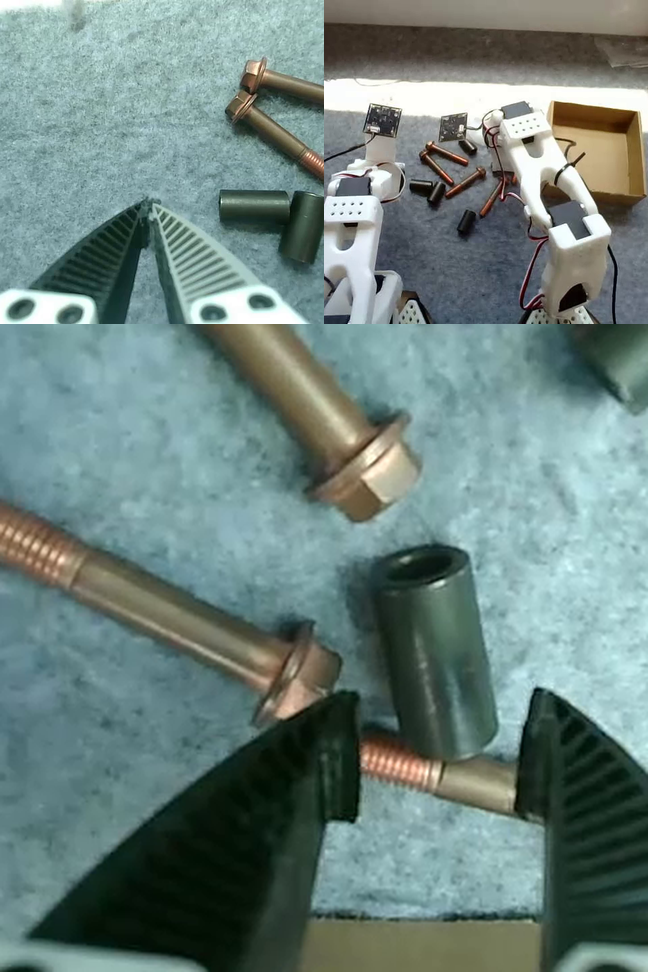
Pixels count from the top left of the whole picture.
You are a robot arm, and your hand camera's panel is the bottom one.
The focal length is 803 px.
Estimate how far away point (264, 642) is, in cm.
13.6
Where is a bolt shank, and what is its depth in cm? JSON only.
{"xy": [440, 769], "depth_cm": 15.1}
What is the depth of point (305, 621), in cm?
14.0
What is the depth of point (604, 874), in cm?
8.8
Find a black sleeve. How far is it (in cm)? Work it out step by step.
Position in the image: (432, 648)
Opposite edges: (415, 547), (454, 760)
Size in the image = √((454 − 415)² + (760 − 547)²) = 217 px
True size ≈ 3.8 cm
Distance = focal length × true size / size in the image = 803 × 3.8 / 217 = 14.1 cm
